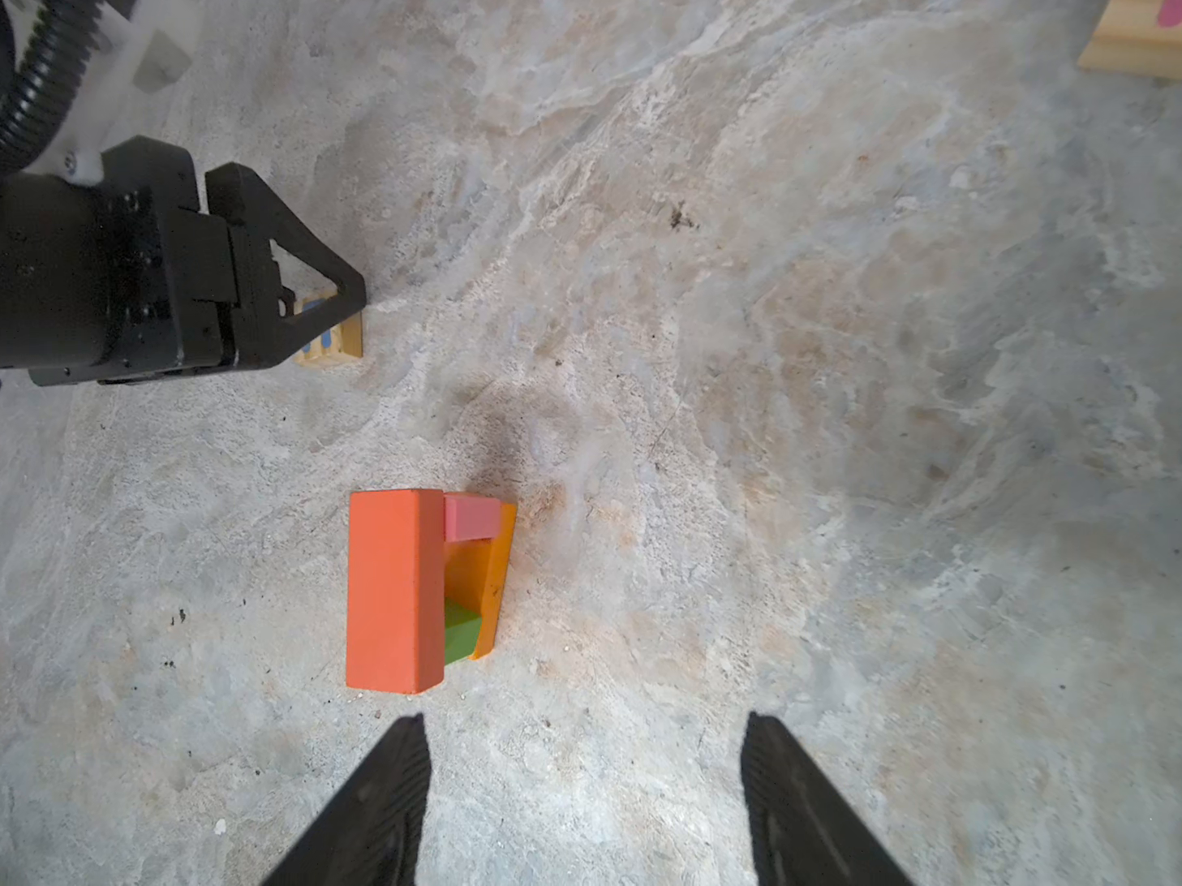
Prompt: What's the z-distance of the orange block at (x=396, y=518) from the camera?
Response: 17.8 centimetres

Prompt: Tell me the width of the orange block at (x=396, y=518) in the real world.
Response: 3.1 centimetres

